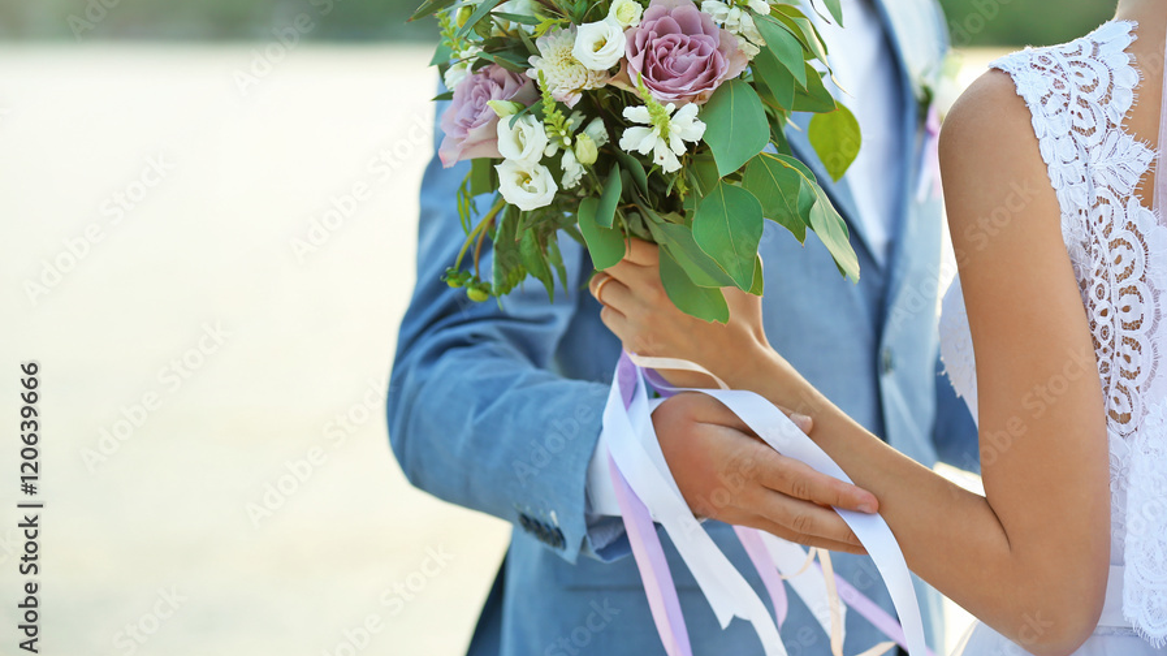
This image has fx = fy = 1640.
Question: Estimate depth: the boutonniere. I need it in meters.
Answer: about 1.37 m

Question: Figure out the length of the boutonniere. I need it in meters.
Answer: about 0.13 m

